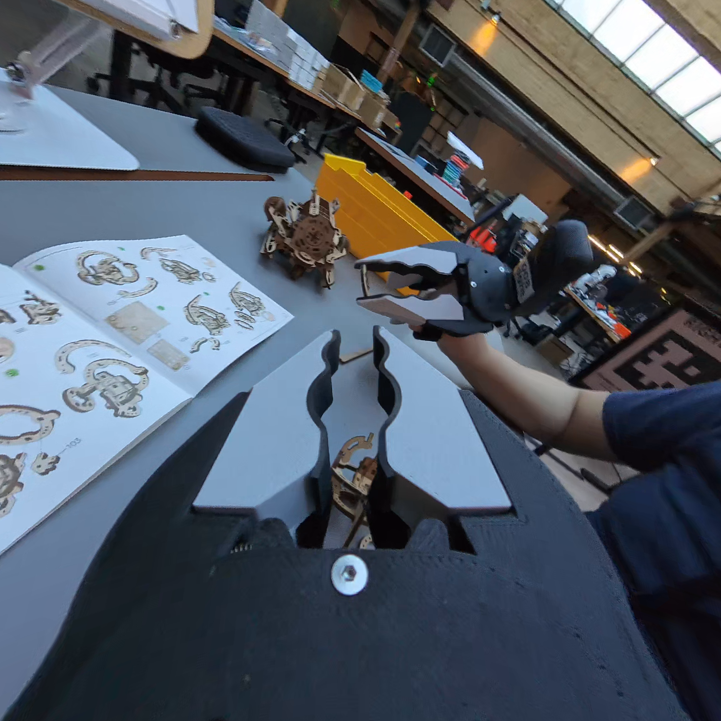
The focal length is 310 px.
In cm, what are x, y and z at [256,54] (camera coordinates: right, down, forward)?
(-66.5, -196.2, 196.1)

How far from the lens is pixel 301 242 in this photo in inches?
14.57

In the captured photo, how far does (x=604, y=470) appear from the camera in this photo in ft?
8.316

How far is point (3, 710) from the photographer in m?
0.102

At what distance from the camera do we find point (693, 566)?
0.266m

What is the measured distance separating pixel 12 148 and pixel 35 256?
14.7 cm

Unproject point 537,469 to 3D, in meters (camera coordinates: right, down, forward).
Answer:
(0.041, 0.025, 0.072)

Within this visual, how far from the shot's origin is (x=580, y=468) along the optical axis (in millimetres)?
2296

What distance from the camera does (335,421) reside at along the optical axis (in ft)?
0.876

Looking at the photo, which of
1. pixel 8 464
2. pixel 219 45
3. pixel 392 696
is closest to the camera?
pixel 392 696

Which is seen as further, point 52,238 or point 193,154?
point 193,154

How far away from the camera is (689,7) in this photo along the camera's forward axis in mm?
2706

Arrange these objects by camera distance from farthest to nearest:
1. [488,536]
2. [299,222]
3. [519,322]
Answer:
1. [519,322]
2. [299,222]
3. [488,536]

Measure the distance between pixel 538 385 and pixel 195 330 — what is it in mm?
439

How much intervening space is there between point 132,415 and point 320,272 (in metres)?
0.318

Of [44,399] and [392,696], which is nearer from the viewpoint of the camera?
[392,696]

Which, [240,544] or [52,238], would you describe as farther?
[52,238]

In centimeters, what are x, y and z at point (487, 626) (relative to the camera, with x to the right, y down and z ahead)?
(1.8, 3.8, 4.5)

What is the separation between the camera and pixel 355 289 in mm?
464

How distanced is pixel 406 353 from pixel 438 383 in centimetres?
2.0

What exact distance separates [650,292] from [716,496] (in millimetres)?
4731

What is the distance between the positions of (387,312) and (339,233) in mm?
203

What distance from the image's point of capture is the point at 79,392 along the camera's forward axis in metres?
0.165
